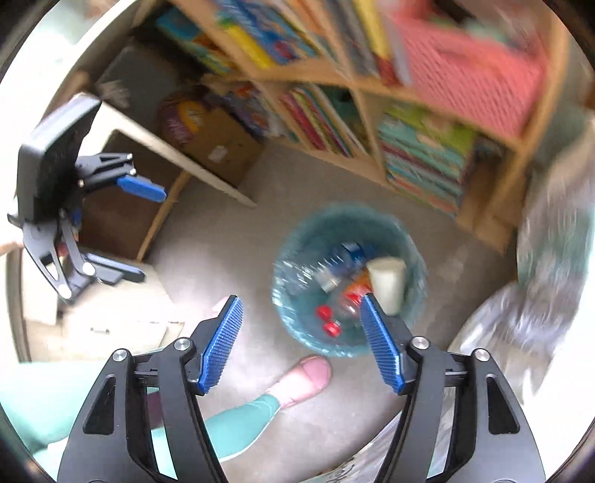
[request] what depth is the point at (214, 164) at
(Unit: cm) Round it.
[reply] 77 centimeters
[request] What's the depth to the point at (180, 120) (cm)? Round it.
[reply] 60 centimeters
[request] Tell me the distance from the viewpoint to the point at (305, 223). (Unit: cm) Round it.
[reply] 40 centimeters
